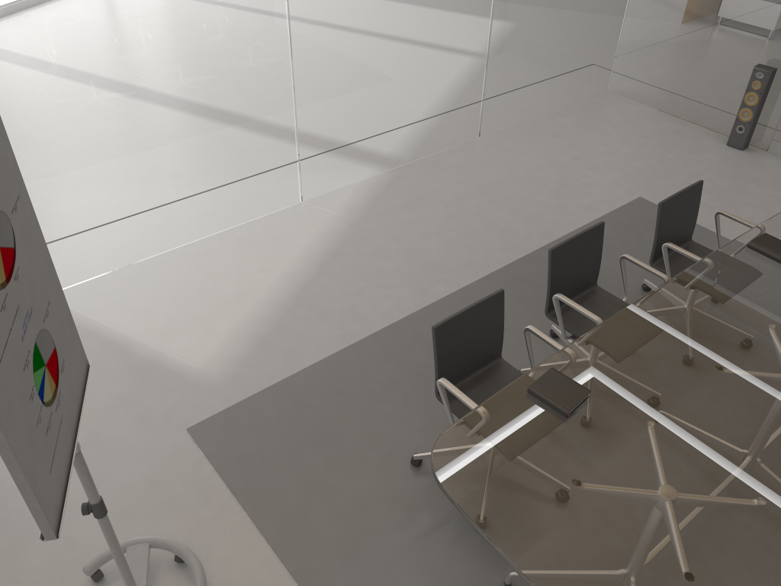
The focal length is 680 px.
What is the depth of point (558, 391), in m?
2.593
